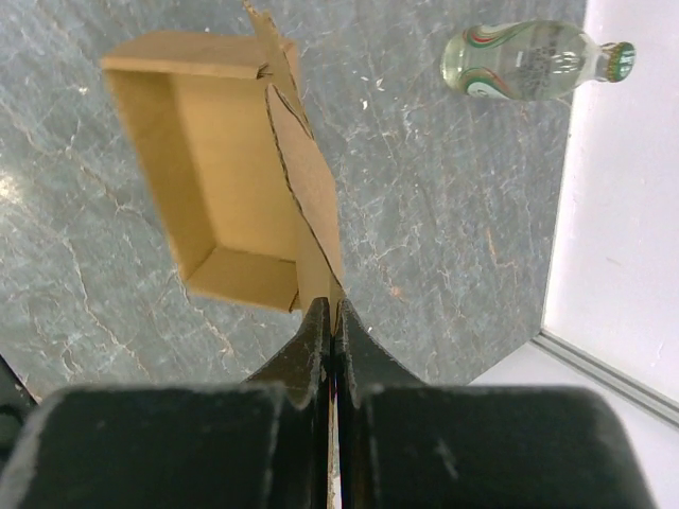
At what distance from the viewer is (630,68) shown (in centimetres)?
31.5

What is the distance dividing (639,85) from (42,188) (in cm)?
66.0

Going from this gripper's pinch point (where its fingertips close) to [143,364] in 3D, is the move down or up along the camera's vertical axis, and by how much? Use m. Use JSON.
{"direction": "down", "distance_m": 0.081}

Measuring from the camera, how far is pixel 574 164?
2.077 ft

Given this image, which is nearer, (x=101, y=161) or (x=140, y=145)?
(x=140, y=145)

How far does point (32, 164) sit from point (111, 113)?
0.203 feet

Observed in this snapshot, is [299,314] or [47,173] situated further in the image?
[299,314]

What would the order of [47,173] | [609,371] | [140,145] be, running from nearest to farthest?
1. [140,145]
2. [47,173]
3. [609,371]

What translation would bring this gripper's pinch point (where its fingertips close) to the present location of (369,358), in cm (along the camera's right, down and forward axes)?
(0.9, 0.4, -6.0)

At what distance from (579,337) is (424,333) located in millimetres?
369

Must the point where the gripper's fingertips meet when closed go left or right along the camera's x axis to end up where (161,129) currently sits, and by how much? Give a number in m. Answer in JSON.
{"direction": "left", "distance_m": 0.111}

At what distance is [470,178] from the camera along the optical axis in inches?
20.40

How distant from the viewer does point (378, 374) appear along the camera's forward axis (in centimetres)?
8.0

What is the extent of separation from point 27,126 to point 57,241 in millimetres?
81

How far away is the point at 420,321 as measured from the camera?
0.572 meters

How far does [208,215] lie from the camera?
13.43 inches

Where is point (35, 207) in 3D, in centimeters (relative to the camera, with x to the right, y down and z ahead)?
(-21.0, -3.3, 28.5)

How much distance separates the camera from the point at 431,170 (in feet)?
1.562

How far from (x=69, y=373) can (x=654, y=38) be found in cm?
71.7

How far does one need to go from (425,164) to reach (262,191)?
8.60 inches

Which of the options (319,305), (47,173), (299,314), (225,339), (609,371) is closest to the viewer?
(319,305)

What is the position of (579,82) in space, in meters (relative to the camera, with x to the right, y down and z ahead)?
(0.199, -0.142, 0.337)

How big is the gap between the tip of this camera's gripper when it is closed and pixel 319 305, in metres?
0.018

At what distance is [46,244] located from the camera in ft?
0.975

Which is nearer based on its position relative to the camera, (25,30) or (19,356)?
(25,30)

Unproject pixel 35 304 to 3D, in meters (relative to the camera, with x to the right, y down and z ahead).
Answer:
(-0.227, 0.037, 0.308)

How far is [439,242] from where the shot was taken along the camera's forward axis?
20.89 inches
